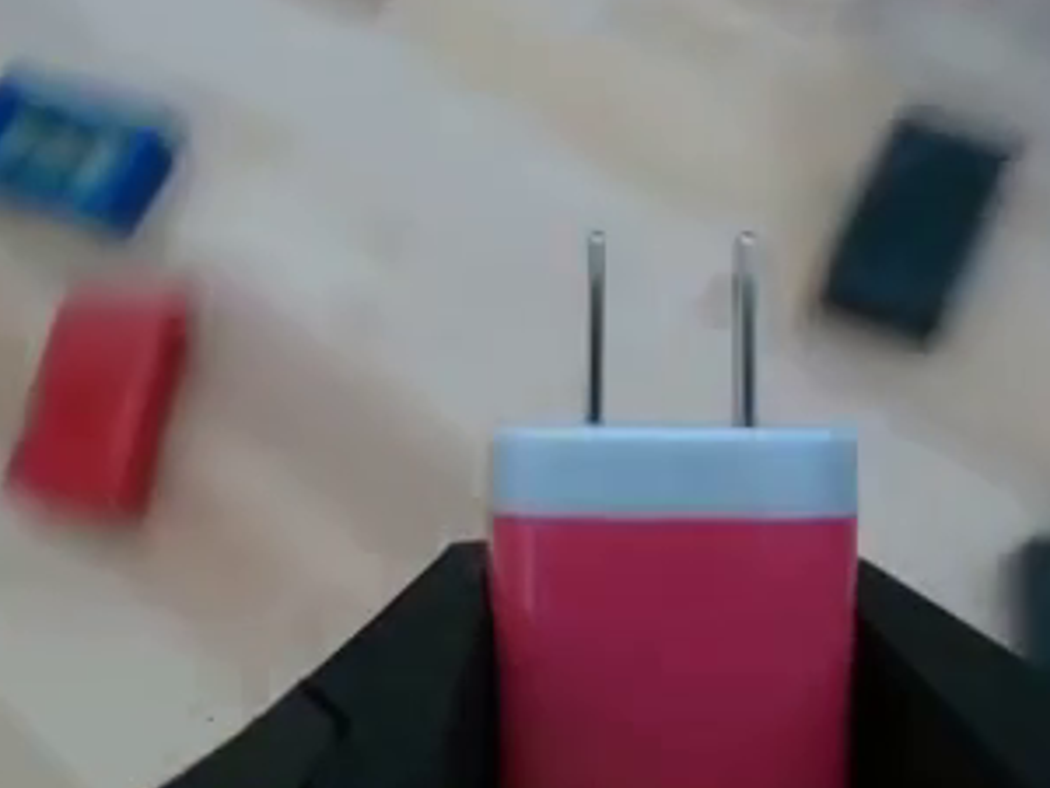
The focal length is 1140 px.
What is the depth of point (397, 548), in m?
0.30
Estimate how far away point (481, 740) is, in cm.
8.5
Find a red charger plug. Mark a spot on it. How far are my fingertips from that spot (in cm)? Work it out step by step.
Where the fingertips would meet: at (658, 601), depth ≈ 10.9 cm
Red charger plug: at (677, 642), depth ≈ 8.4 cm
Ahead = object depth - fingertip depth = 8.4 - 10.9 = -2.5 cm
Right of the fingertips ≈ -0.1 cm
Down from the fingertips ≈ -0.1 cm
Straight-line distance = √(ahead² + right² + down²) = √((-2.5)² + (-0.1)² + (-0.1)²) = 2.5 cm
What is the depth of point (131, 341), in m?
0.31
